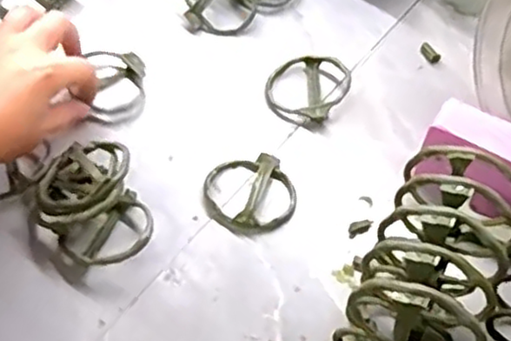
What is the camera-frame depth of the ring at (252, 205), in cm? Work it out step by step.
Edges: (201, 195), (297, 196)
True span across the view ≈ 7.1 cm
Span in pixels = √((297 − 201)² + (196 − 195)²) = 96 px
Focal length ≈ 690 px
Depth = focal length × true span / span in pixels = 690 × 7.1 / 96 = 51.0 cm
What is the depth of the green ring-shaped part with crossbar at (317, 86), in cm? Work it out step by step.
Edges: (264, 87), (350, 87)
True span across the view ≈ 7.0 cm
Span in pixels = 350 − 264 = 86 px
Depth = focal length × true span / span in pixels = 690 × 7.0 / 86 = 56.2 cm
